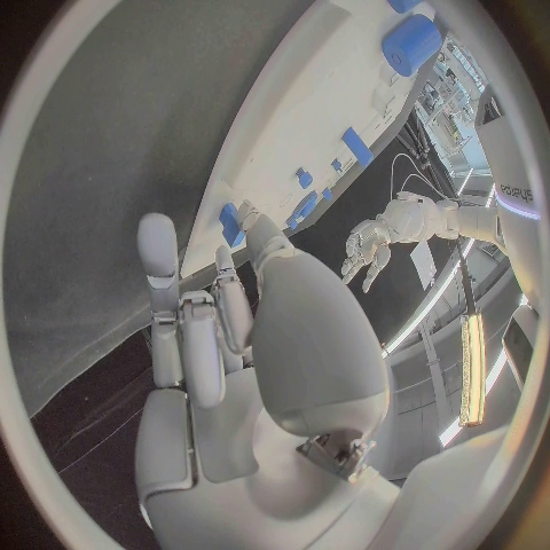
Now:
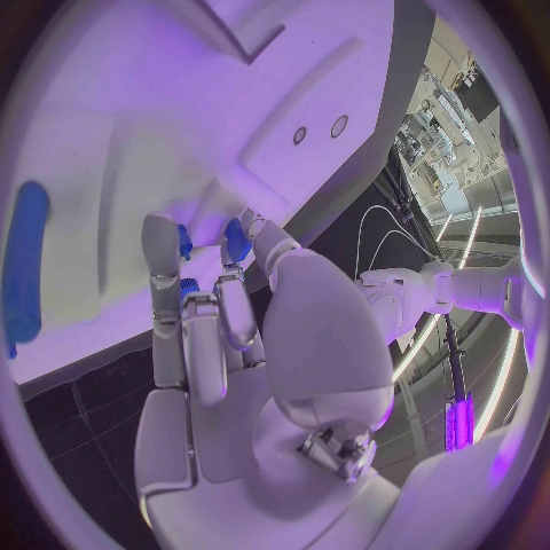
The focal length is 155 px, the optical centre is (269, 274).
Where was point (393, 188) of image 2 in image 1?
[413, 139]
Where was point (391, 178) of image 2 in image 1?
[411, 131]
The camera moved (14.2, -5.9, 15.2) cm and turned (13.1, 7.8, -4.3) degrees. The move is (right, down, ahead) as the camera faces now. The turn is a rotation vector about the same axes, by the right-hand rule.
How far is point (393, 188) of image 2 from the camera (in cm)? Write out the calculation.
Same point in image 1: (413, 139)
Lens distortion: too large to triangulate
Depth by eye ≈ 52.4 cm
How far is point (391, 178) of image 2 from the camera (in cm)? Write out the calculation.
Same point in image 1: (411, 131)
Lens distortion: too large to triangulate
Depth by eye ≈ 51.5 cm
